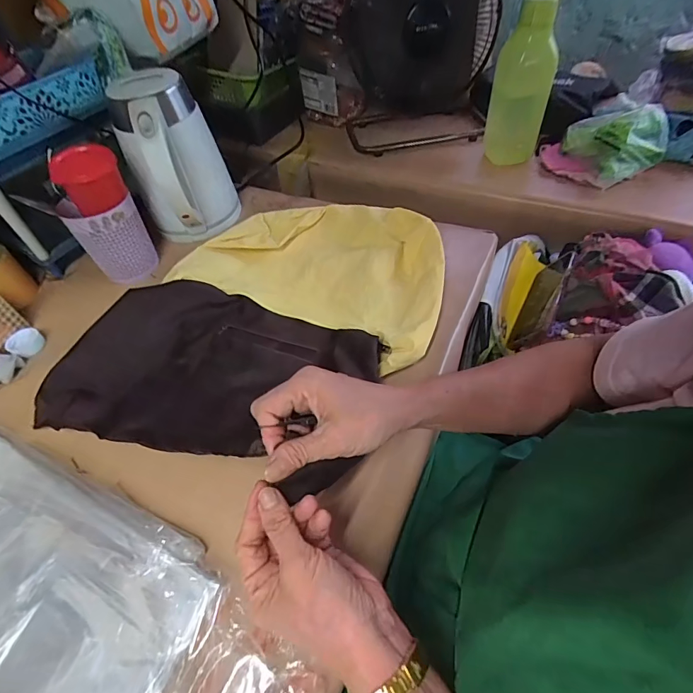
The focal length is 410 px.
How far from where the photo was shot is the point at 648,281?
529mm

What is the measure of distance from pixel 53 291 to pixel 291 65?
2.137 ft

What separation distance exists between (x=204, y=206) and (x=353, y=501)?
1.675 ft

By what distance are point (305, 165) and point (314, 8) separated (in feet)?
0.896

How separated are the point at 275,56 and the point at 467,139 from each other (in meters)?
0.451

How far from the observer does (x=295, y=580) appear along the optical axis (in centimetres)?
25.2

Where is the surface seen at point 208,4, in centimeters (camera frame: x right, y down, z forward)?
(-24.4, -60.8, 73.0)

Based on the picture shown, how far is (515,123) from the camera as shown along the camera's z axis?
0.781 metres

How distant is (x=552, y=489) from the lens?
0.276 m

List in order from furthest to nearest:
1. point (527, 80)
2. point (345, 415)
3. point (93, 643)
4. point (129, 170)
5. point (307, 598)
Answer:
point (527, 80)
point (129, 170)
point (93, 643)
point (345, 415)
point (307, 598)

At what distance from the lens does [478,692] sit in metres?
0.237

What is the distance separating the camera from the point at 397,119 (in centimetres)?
93.3

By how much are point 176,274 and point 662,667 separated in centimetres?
59.7

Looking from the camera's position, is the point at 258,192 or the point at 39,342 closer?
the point at 39,342

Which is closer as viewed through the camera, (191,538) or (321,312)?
(191,538)

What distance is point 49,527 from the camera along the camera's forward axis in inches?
15.41

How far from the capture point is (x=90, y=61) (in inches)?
24.09

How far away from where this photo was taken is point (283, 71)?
2.738 ft

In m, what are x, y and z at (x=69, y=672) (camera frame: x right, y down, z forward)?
(-0.217, 0.255, 0.321)

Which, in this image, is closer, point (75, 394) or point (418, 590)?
point (418, 590)

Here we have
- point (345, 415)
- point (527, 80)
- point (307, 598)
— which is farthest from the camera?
point (527, 80)

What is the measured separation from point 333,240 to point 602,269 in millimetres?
380

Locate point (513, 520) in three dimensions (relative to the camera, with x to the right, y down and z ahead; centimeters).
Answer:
(11.5, 12.0, 28.4)
